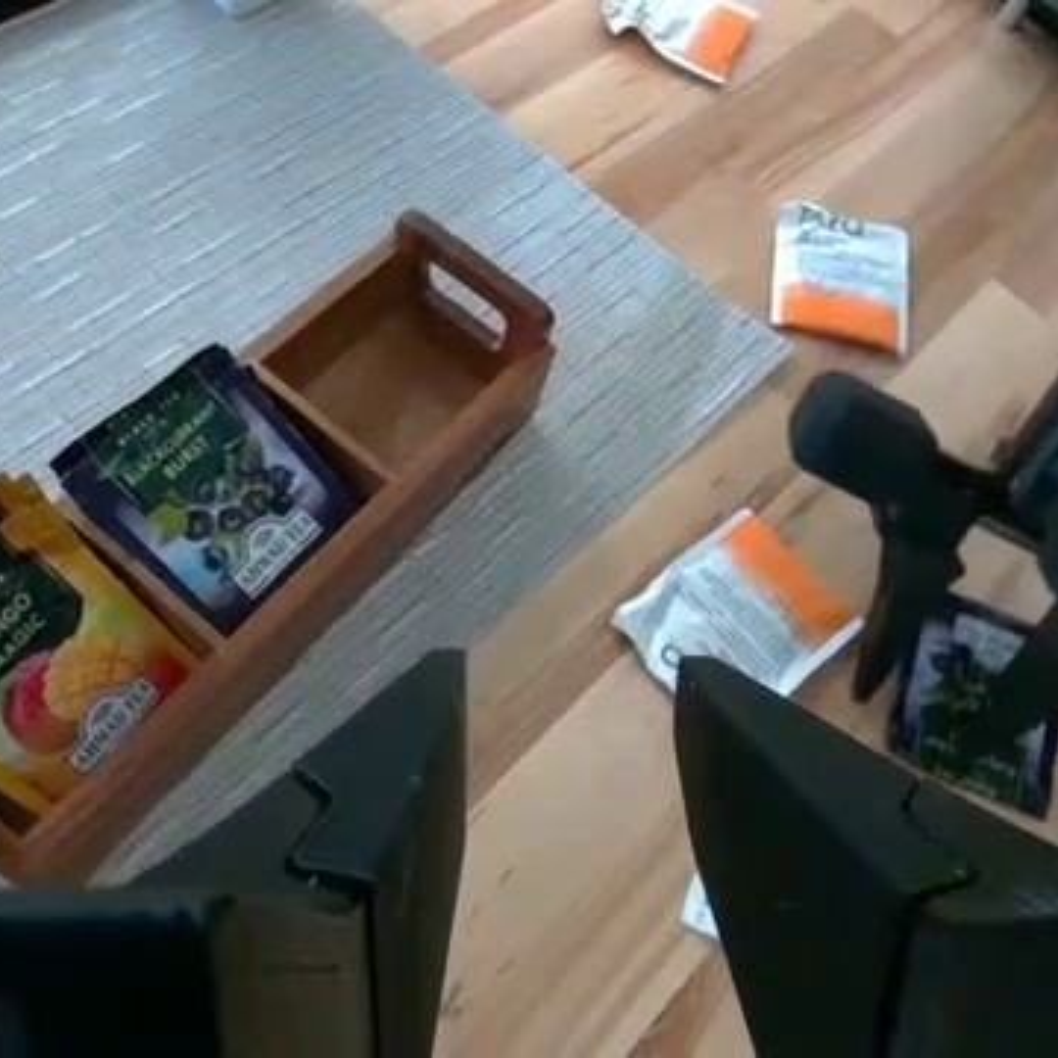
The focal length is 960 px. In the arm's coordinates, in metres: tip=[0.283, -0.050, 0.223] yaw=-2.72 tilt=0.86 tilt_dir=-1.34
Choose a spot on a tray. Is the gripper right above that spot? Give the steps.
Tray: at (436, 380)
Going straight down, the gripper lands at: (385, 920)
Error right in the image ≈ 0.007 m
Error up in the image ≈ 0.203 m
Image right, in the arm's axes = (cos(yaw), sin(yaw)) = (cos(-2.72), sin(-2.72)) = (-0.912, -0.409)
Image up, in the arm's axes = (-sin(yaw), cos(yaw)) = (0.409, -0.912)
Move = error right * image right + error up * image up = 0.007 * (-0.912, -0.409) + 0.203 * (0.409, -0.912) = (0.077, -0.188) m
Goal = tip + move = (0.283, -0.050) + (0.077, -0.188) = (0.360, -0.238) m
Distance to move = sqrt(0.077^2 + (-0.188)^2) = 0.203 m
Lined up (within 0.02 m)? 0.203 >= 0.02, so no
